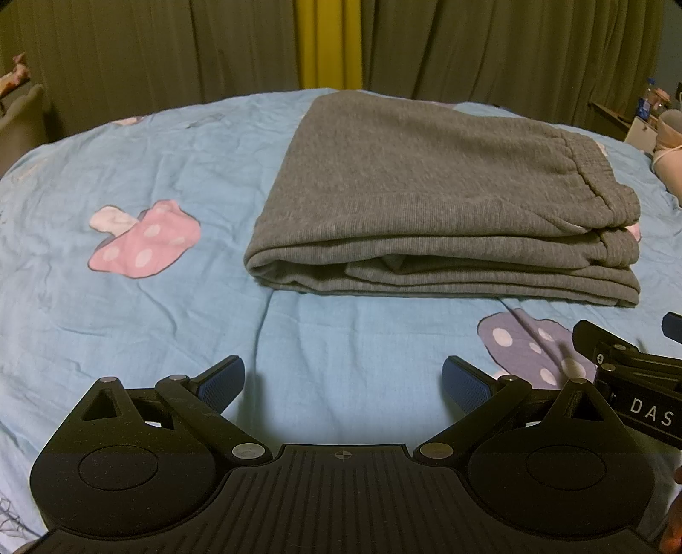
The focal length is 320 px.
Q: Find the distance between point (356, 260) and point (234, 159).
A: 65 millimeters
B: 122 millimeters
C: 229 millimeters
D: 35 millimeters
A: C
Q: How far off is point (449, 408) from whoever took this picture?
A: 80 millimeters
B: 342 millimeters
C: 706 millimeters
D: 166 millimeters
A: D
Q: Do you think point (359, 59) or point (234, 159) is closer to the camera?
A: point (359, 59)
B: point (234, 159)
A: B
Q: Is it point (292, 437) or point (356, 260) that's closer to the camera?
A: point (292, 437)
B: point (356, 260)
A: A
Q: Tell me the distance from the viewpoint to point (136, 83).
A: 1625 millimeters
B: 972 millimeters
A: B
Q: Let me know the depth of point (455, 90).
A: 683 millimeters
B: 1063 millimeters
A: B
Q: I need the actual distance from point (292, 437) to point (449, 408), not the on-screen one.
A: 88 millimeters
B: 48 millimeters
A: A
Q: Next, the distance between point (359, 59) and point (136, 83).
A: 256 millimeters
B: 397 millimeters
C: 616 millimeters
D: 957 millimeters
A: D
